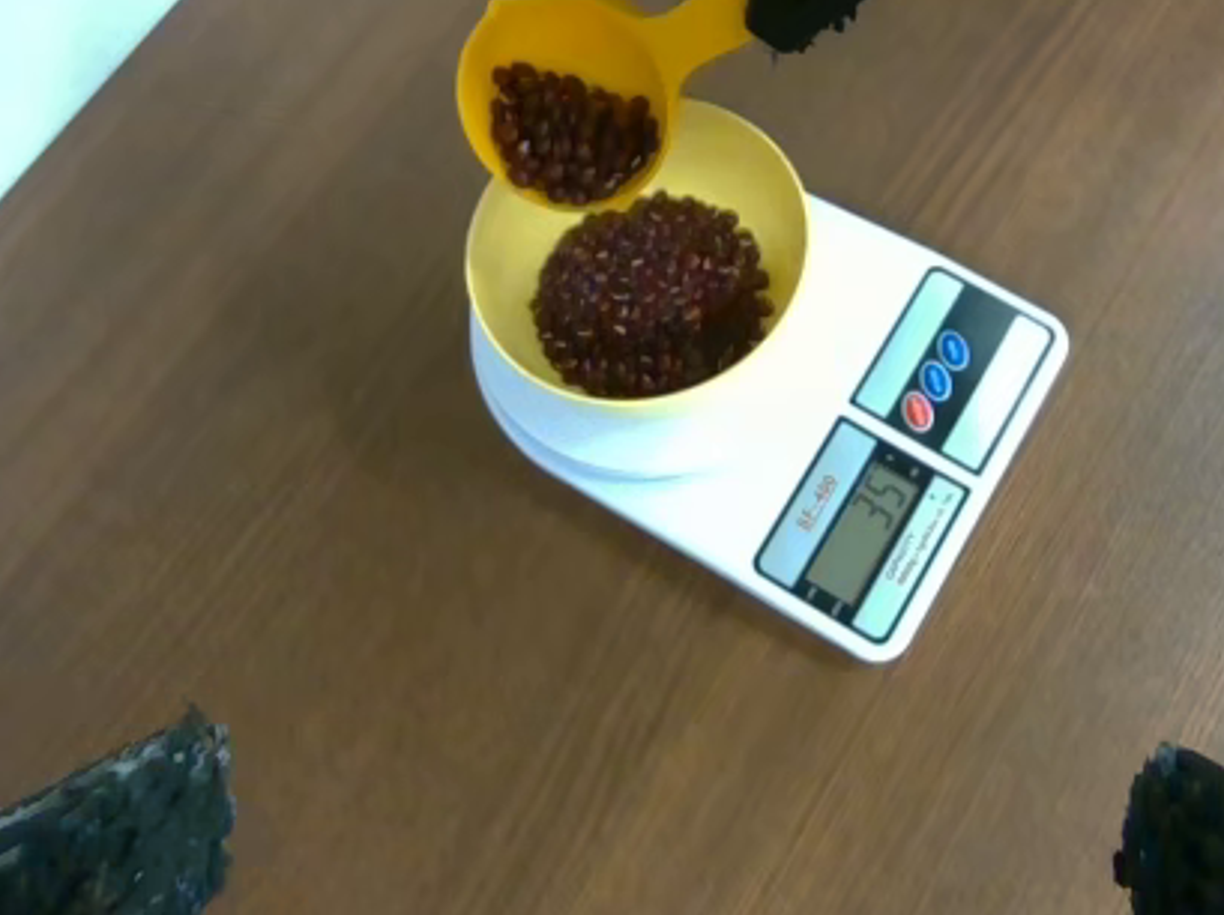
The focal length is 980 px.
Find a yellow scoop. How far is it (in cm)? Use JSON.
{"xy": [561, 28], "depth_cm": 27.2}
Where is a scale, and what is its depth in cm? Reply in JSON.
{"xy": [815, 488], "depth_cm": 36.0}
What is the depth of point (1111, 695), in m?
0.347
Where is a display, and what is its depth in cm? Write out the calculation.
Position in the image: (875, 512)
Endpoints: (829, 591), (897, 474)
Span in the image = sqrt((897 - 829)^2 + (591 - 474)^2) = 135 px
Real span: about 5.1 cm
Depth = focal length * real span / span in the image = 980 * 5.1 / 135 = 37.0 cm
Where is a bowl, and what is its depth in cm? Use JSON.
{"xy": [728, 165], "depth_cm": 35.6}
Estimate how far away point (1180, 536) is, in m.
0.361
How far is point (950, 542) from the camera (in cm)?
35.6
